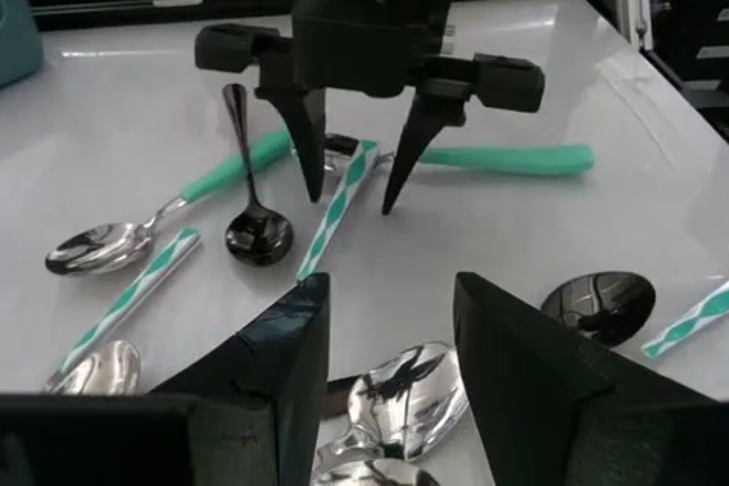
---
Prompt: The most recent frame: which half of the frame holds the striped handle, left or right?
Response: left

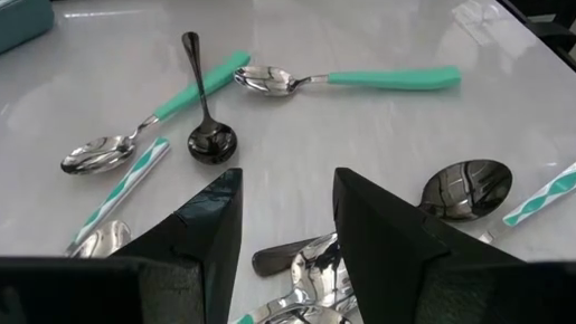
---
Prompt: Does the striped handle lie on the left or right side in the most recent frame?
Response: right

